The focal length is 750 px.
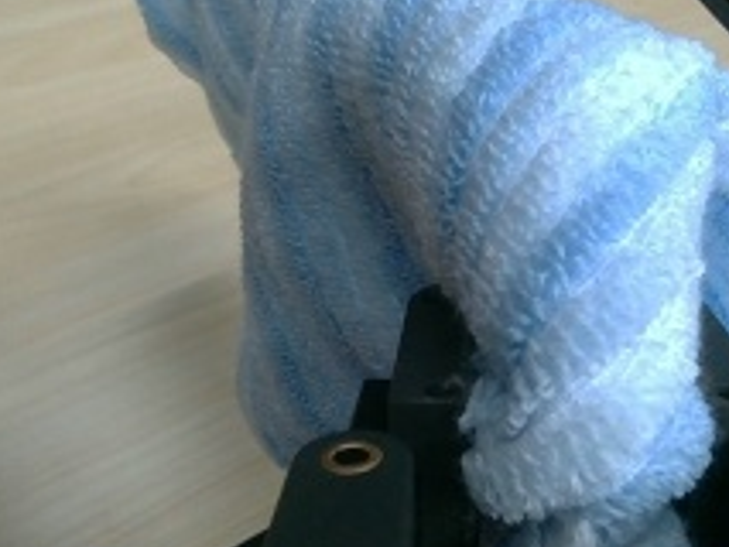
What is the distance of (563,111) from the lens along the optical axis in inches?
3.29

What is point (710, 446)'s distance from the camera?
0.238 ft

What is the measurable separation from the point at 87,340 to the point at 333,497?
0.824ft

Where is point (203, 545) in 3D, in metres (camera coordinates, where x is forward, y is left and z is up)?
(0.268, 0.055, -0.095)

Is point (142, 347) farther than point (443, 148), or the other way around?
point (142, 347)

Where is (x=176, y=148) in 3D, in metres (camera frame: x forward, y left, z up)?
(0.350, 0.082, 0.055)

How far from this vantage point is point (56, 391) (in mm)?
287

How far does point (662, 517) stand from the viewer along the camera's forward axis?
0.073 m

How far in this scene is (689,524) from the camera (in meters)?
0.075

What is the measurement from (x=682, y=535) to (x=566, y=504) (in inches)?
0.54

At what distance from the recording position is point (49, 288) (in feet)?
1.005

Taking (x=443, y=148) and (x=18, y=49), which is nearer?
(x=443, y=148)

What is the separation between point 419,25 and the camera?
0.326ft

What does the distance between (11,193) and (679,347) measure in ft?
1.000

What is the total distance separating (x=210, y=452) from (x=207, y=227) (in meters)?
0.099

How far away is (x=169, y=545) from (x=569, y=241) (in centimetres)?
22.9

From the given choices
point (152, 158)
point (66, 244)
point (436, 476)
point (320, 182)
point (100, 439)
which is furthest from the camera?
point (152, 158)

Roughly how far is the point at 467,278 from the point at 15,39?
0.338 meters

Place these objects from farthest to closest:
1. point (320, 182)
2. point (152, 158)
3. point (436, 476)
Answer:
point (152, 158)
point (320, 182)
point (436, 476)

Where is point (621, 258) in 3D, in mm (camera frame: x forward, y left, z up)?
(77, -28, 2)

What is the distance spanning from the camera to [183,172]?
13.57 inches

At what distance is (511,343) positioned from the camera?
3.12 inches

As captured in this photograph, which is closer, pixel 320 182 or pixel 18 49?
pixel 320 182
